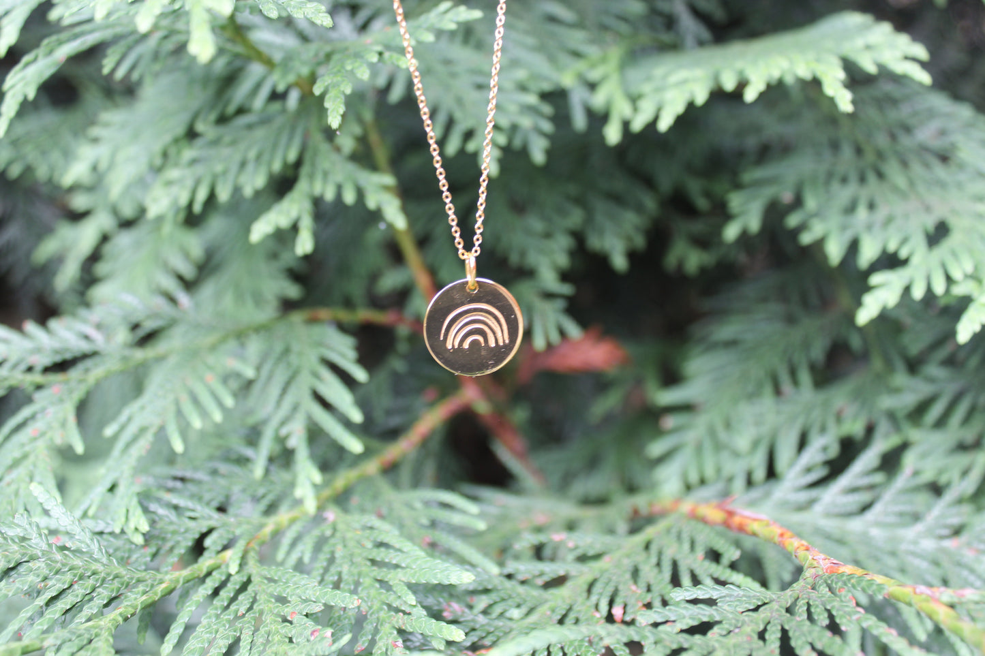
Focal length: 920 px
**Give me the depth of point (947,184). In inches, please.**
6.2 in.

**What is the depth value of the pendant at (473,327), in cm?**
14.0 cm.

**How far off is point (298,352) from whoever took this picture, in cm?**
15.9 cm.

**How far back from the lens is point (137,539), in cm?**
13.0 cm.

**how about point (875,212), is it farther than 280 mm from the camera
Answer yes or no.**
No.

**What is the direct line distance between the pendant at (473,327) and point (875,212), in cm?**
7.5 cm.

